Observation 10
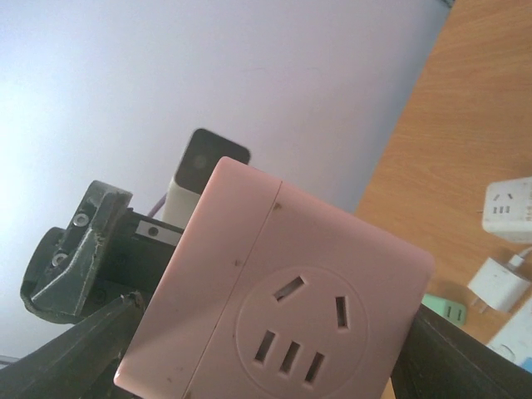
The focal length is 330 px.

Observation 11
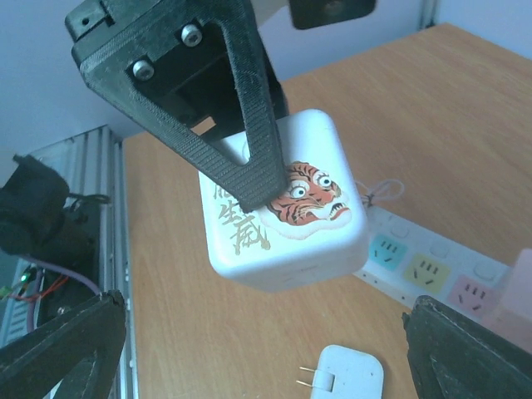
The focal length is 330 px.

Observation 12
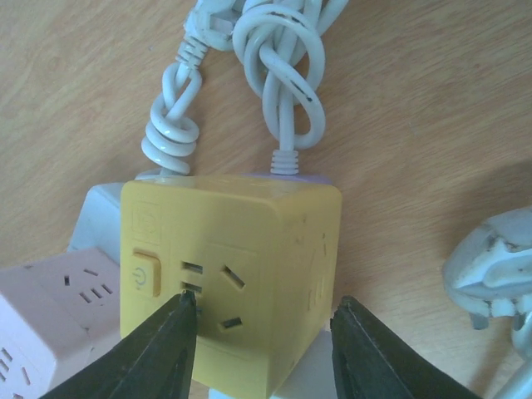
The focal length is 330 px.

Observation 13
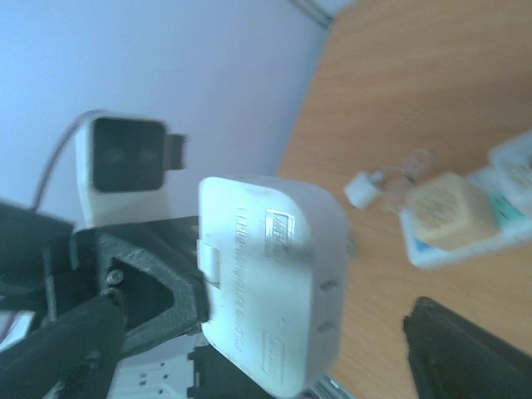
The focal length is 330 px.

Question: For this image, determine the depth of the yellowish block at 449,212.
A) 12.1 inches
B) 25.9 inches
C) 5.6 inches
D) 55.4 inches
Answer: A

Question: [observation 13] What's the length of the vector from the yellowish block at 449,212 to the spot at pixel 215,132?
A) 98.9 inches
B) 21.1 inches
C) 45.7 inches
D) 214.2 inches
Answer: B

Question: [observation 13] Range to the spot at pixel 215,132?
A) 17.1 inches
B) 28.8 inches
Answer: B

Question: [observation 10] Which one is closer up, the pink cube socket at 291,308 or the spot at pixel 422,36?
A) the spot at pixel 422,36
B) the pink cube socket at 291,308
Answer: B

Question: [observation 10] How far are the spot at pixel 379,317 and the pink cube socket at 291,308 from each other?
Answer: 0.8 inches

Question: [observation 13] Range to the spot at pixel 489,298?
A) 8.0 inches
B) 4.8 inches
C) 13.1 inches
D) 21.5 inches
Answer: C

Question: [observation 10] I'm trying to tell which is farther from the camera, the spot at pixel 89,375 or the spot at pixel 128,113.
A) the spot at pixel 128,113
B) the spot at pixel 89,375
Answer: A

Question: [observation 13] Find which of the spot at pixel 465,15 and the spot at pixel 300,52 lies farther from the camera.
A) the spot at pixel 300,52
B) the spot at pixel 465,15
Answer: A

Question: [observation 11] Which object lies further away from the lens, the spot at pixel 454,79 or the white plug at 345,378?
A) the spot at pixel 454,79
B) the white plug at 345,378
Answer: A

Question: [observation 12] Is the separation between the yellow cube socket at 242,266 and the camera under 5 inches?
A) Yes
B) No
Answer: A

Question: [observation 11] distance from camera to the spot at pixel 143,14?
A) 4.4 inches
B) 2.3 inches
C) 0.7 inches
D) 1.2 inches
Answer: A

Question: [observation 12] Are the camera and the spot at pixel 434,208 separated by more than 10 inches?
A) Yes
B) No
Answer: B

